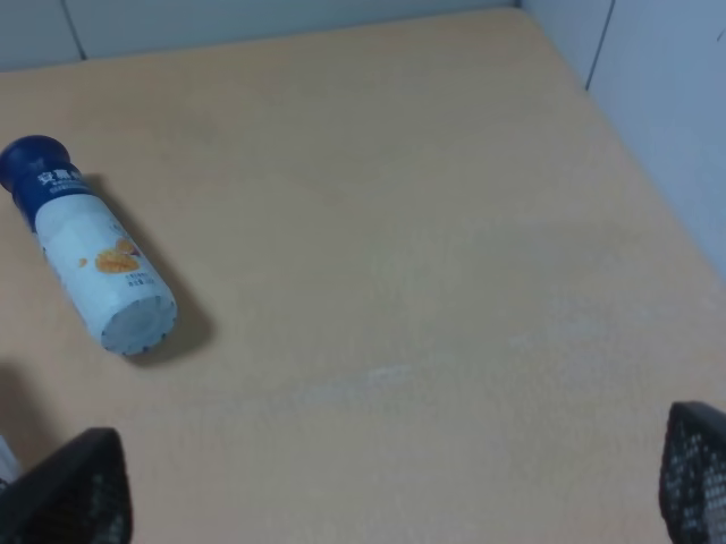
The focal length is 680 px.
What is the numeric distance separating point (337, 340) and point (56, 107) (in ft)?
1.129

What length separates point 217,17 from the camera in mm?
630

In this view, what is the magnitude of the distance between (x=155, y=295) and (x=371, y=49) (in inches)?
14.37

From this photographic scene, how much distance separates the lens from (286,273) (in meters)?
0.471

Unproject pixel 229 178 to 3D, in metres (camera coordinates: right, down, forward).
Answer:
(-0.101, -0.076, 0.534)

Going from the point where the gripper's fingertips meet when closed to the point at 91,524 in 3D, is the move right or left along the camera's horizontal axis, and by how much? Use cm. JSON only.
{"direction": "left", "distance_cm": 4.3}

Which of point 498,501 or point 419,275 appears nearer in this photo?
point 498,501

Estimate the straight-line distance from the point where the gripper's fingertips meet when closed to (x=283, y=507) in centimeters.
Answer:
26.6

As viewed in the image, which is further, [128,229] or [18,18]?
[18,18]

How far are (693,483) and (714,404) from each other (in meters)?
0.335

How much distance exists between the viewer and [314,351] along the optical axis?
1.410ft

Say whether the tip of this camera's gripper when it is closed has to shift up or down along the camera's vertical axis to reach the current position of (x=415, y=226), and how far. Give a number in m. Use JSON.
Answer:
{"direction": "up", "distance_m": 0.068}

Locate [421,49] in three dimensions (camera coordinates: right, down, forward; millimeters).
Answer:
(59, -216, 654)

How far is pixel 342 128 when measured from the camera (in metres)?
0.576

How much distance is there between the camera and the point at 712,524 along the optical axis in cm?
10.8

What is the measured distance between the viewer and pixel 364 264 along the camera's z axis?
1.569ft

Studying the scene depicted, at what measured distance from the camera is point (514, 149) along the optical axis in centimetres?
56.0

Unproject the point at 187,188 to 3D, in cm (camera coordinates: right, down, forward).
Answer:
(-13.2, -6.7, 52.5)

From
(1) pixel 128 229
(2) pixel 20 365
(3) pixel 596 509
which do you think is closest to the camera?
(3) pixel 596 509

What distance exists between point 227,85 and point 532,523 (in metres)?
0.444

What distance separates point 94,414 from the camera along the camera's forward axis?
15.73 inches

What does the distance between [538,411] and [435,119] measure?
284mm

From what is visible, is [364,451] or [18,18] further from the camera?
[18,18]

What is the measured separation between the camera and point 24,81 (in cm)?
61.5

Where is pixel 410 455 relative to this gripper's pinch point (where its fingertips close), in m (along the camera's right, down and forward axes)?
(0.023, 0.070, 0.265)

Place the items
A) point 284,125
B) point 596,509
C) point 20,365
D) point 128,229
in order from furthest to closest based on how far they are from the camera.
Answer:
point 284,125 > point 128,229 > point 20,365 > point 596,509

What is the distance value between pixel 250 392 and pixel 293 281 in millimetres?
89
